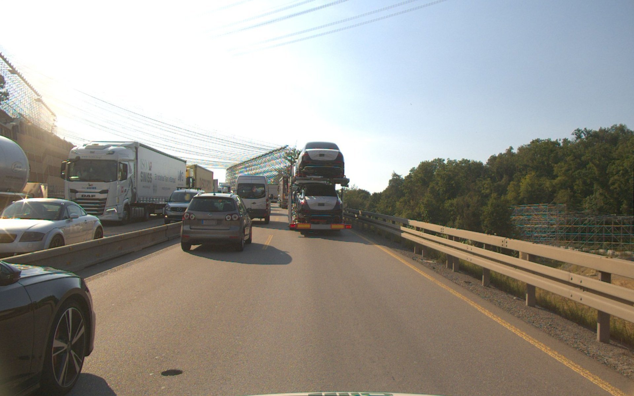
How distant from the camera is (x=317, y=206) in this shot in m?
21.1

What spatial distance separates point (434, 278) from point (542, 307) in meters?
2.69

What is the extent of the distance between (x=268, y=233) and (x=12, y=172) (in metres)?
9.82

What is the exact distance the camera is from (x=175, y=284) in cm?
930

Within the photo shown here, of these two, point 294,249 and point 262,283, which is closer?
point 262,283

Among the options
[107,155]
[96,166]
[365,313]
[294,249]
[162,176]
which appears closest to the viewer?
[365,313]

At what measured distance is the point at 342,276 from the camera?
10.7 metres

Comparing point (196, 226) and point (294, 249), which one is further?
point (294, 249)

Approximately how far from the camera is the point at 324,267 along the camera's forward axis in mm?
11922

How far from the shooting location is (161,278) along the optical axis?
32.4 feet

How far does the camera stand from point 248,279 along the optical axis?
9.97m

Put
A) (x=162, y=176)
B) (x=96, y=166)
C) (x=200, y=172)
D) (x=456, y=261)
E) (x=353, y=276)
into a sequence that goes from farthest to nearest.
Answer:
1. (x=200, y=172)
2. (x=162, y=176)
3. (x=96, y=166)
4. (x=456, y=261)
5. (x=353, y=276)

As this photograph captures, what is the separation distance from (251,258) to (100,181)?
14.0 metres

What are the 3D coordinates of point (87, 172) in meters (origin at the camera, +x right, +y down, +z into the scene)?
(-11.22, -1.04, 25.51)

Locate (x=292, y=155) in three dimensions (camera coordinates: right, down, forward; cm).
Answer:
(-141, -179, 2557)

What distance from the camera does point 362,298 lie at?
27.1 ft

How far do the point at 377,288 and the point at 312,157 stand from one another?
481 inches

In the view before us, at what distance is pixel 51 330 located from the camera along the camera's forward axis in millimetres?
3874

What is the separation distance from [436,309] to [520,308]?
127 cm

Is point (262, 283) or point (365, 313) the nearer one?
point (365, 313)

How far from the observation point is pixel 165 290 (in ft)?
28.5

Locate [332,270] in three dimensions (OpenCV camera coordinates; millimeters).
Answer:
(220, 1536, 11369)

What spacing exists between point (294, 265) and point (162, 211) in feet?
75.7
